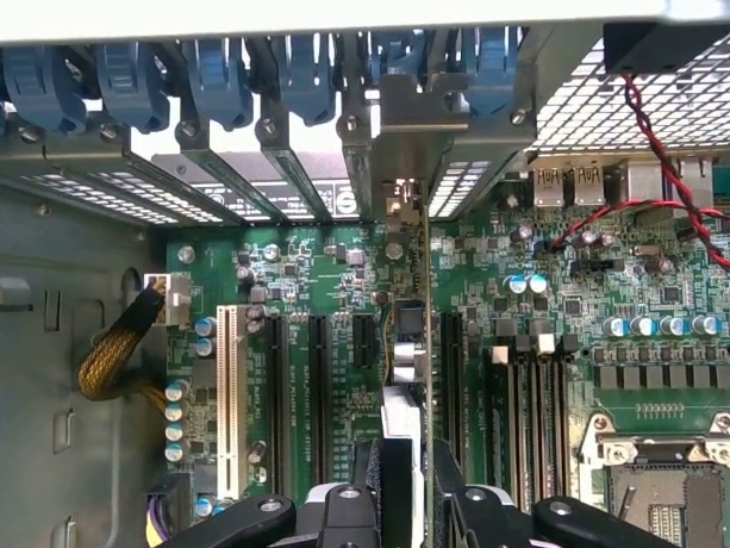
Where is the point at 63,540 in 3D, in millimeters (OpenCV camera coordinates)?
(-107, 94, 163)

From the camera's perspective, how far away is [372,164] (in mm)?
134

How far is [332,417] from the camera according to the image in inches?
8.70

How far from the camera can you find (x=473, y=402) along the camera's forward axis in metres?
0.22

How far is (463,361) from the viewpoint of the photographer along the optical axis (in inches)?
8.57

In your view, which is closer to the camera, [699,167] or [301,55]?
[301,55]

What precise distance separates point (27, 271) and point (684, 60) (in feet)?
0.61

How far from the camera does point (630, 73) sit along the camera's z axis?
0.323ft

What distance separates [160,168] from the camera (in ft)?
0.45

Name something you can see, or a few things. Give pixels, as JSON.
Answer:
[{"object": "gpu", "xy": [410, 327]}]

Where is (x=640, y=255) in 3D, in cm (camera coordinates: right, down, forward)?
(13.0, -0.9, 22.0)

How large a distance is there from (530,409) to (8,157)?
21.4 centimetres

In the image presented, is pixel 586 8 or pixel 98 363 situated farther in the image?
pixel 98 363

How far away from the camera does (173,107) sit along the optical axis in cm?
11.7

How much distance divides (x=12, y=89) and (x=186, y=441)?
6.60 inches

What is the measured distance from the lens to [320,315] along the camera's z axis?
21.5cm

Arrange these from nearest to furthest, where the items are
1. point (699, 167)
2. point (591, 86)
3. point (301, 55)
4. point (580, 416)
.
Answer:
point (301, 55) < point (591, 86) < point (699, 167) < point (580, 416)

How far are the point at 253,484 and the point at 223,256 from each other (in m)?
0.11
